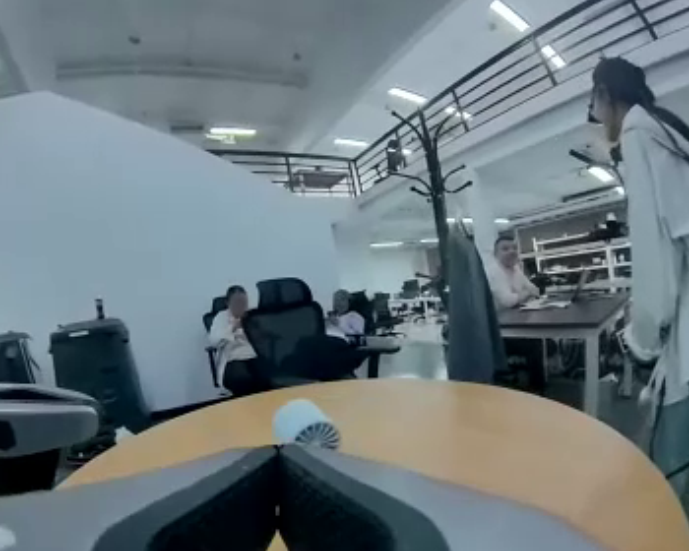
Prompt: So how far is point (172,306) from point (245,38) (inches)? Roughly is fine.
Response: About 171 in.

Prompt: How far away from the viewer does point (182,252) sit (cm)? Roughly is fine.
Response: About 237 cm.

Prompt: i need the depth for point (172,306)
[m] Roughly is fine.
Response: About 2.25 m.

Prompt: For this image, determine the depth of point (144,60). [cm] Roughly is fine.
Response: About 359 cm.

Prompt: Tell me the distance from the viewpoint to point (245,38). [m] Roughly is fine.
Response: About 3.86 m.

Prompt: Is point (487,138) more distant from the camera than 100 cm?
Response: Yes.

